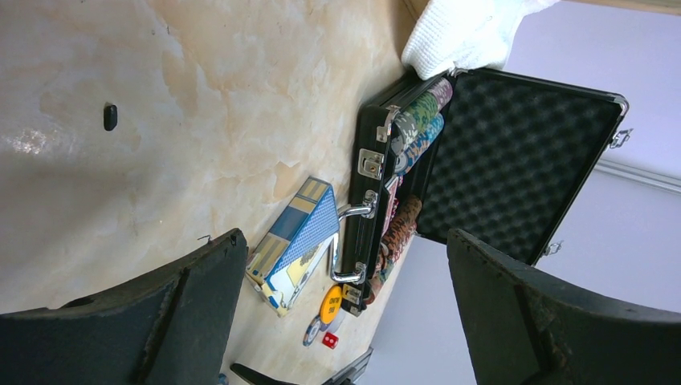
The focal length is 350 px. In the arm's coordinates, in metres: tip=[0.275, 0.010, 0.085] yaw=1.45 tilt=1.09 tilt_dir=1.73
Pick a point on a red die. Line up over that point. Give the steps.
Red die: pixel (329, 341)
Spot straight below the gripper: (211, 186)
Error right in the image ≈ 0.130 m
Error up in the image ≈ -0.347 m
Image right, in the arm's axes = (cos(yaw), sin(yaw)) = (cos(1.45), sin(1.45)) = (0.121, 0.993)
Image up, in the arm's axes = (-sin(yaw), cos(yaw)) = (-0.993, 0.121)
Move = error right × image right + error up × image up = 0.130 × (0.121, 0.993) + (-0.347) × (-0.993, 0.121) = (0.360, 0.087) m
Goal = tip + move = (0.275, 0.010) + (0.360, 0.087) = (0.635, 0.097) m
Distance to move = √(0.360² + 0.087²) = 0.370 m
Already lined up (within 0.02 m)? 0.370 ≥ 0.02, so no
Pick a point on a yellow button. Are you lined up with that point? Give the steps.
Yellow button: pixel (330, 305)
Spot straight below the gripper: (211, 186)
Error right in the image ≈ 0.131 m
Error up in the image ≈ -0.265 m
Image right, in the arm's axes = (cos(yaw), sin(yaw)) = (cos(1.45), sin(1.45)) = (0.121, 0.993)
Image up, in the arm's axes = (-sin(yaw), cos(yaw)) = (-0.993, 0.121)
Move = error right × image right + error up × image up = 0.131 × (0.121, 0.993) + (-0.265) × (-0.993, 0.121) = (0.279, 0.098) m
Goal = tip + move = (0.275, 0.010) + (0.279, 0.098) = (0.554, 0.108) m
Distance to move = √(0.279² + 0.098²) = 0.296 m
Lined up (within 0.02 m)? 0.296 ≥ 0.02, so no
